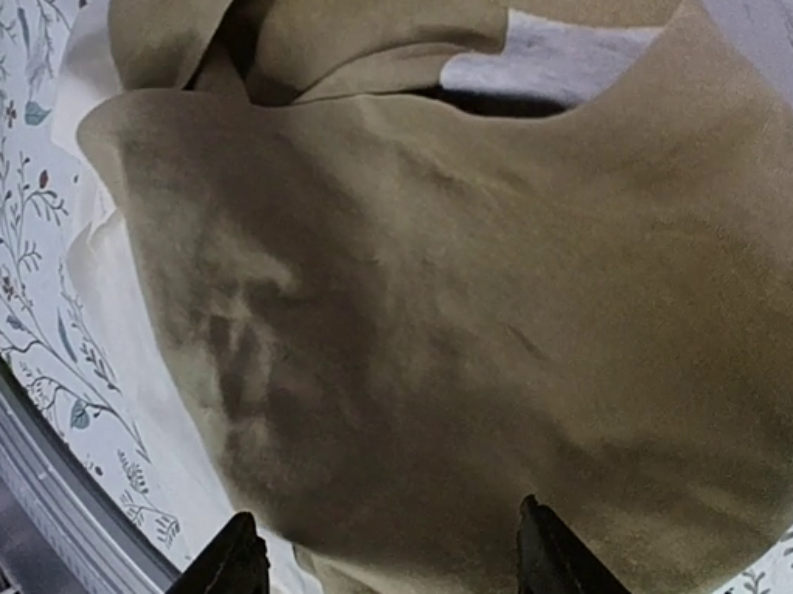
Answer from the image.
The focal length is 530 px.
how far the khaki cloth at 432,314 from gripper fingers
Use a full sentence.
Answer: Right now, the khaki cloth at 432,314 is 0.047 metres from the gripper tips.
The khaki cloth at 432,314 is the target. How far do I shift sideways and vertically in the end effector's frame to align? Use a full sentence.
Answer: It's 0.009 metres to the right and 0.029 metres up in the gripper's frame.
